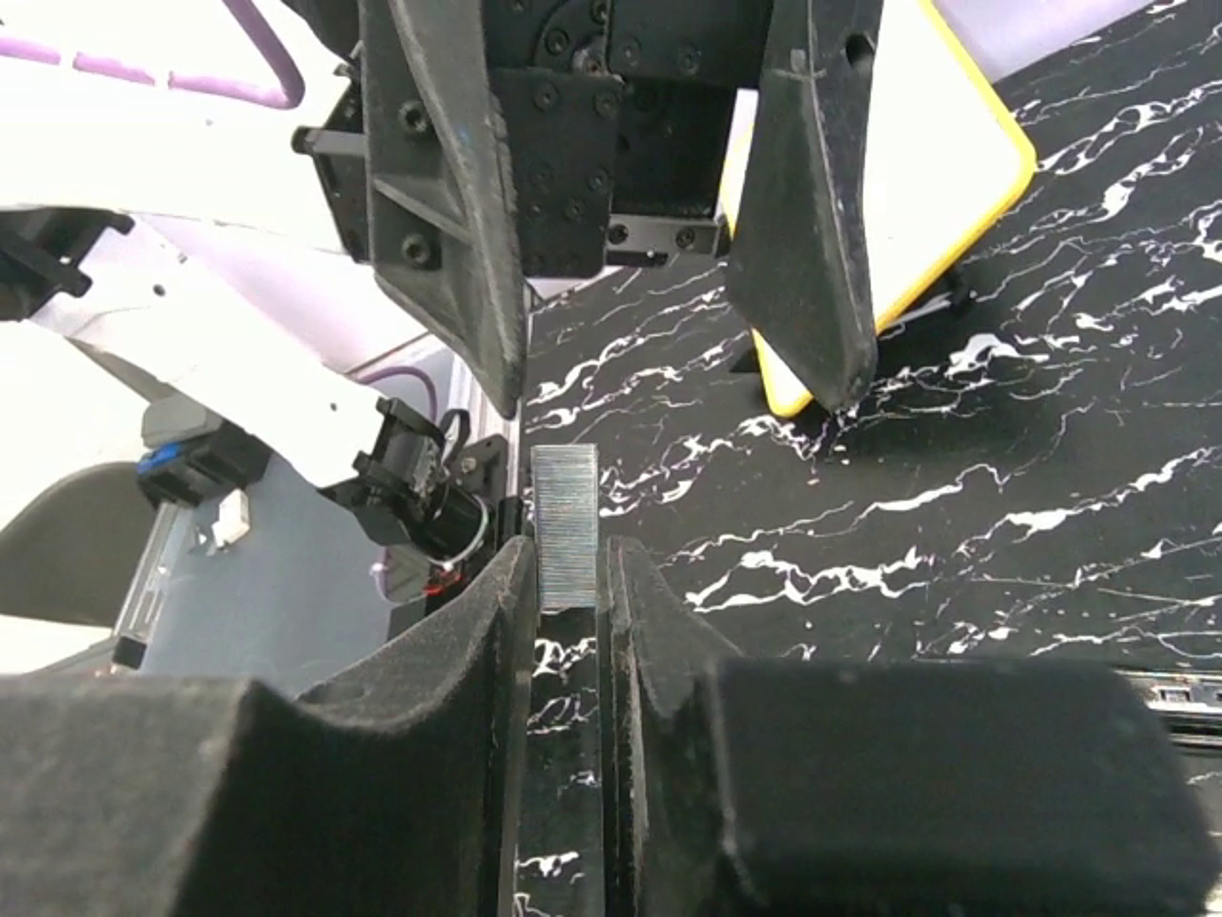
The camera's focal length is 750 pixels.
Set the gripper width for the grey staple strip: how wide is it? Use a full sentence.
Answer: The estimated width of the grey staple strip is 12 mm.
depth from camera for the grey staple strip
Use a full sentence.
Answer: The distance from the camera to the grey staple strip is 147 mm.
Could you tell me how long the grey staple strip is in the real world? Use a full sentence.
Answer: The longest side of the grey staple strip is approximately 32 mm.
